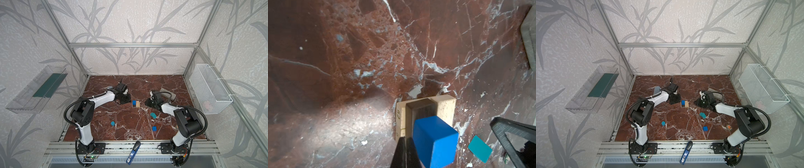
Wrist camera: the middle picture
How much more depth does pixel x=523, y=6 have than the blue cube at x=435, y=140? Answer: Roughly 116 mm.
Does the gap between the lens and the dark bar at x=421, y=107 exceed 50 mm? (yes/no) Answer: yes
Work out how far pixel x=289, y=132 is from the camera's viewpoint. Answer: Roughly 102 mm.
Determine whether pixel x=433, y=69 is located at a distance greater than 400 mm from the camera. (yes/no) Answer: no
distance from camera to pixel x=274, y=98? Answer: About 92 mm.
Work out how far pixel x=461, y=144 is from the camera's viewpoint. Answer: Somewhere near 227 mm.
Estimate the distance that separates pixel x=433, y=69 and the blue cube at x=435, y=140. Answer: Roughly 84 mm in a straight line.
